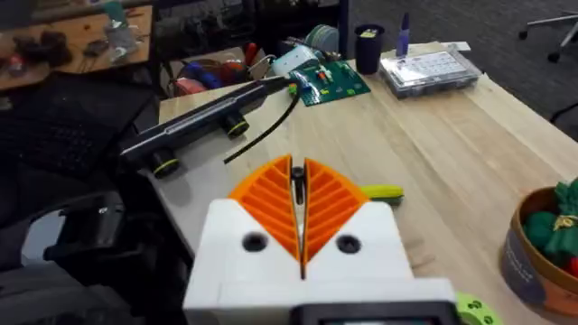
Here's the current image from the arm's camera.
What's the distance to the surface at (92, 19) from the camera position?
The depth at the surface at (92, 19) is 150.8 cm.
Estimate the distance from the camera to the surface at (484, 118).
The distance between the lens and the surface at (484, 118) is 67.4 cm.
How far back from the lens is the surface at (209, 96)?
The surface at (209, 96) appears at a camera distance of 80.9 cm.
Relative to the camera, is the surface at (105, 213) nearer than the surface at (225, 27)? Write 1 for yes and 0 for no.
1
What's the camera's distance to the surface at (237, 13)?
From the lens, the surface at (237, 13) is about 280.3 cm away.
